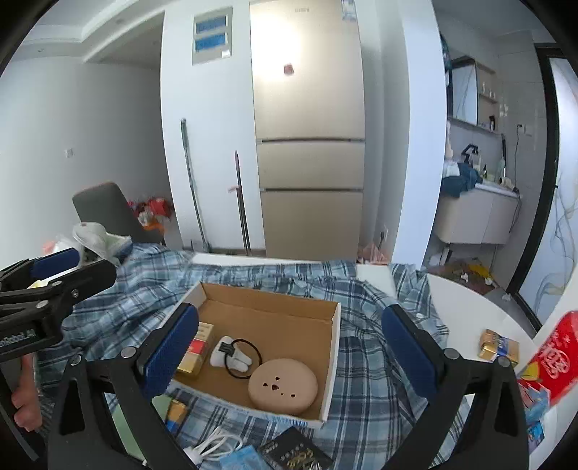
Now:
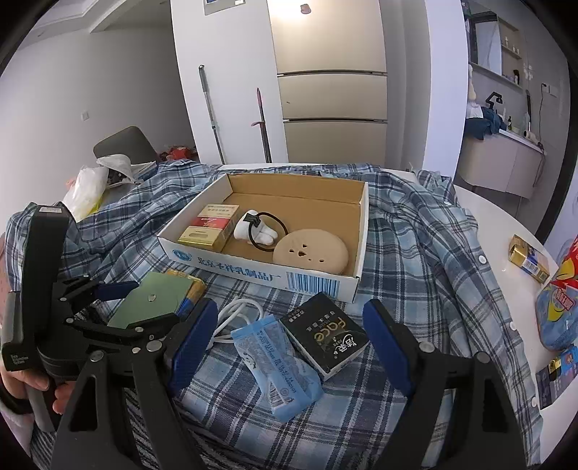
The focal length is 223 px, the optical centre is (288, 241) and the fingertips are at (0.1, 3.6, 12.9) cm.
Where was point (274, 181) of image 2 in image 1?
[248, 296]
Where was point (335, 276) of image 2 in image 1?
[304, 419]
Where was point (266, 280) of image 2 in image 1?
[243, 412]
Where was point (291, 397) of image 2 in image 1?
out of view
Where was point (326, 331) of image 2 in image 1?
[296, 460]
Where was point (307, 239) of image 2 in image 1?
[280, 371]
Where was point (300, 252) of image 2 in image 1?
[273, 386]
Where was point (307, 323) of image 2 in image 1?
[281, 453]
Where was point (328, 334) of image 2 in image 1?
[298, 462]
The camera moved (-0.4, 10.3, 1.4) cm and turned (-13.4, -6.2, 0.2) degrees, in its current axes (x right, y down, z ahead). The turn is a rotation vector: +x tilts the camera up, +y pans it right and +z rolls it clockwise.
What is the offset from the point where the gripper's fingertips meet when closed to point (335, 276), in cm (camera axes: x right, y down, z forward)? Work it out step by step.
Match in image 1: (304, 419)
Lens distortion: too large to triangulate
Estimated depth ≈ 18.5 cm
Right of the camera ≈ 4.1 cm
Down from the camera ≈ 2.9 cm
Offset = (right, down, depth) - fingertips = (4.1, 2.9, 18.5) - (0.1, 3.6, 12.9) = (4.0, -0.7, 5.6) cm
Would the fingertips close on that exact spot? no
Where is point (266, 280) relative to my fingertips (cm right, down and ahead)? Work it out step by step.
Match in image 1: (243, 412)
Lens distortion: too large to triangulate
Estimated depth ≈ 22.2 cm
Right of the camera = (x - centre x) * depth / focal length = (266 - 288) * 22.2 / 223 = -2.2 cm
Down from the camera = (y - centre y) * depth / focal length = (280 - 241) * 22.2 / 223 = 3.9 cm
Offset = (right, down, depth) - fingertips = (-2.2, 3.9, 22.2) - (0.1, 3.6, 12.9) = (-2.3, 0.3, 9.3) cm
Would the fingertips close on that exact spot? no
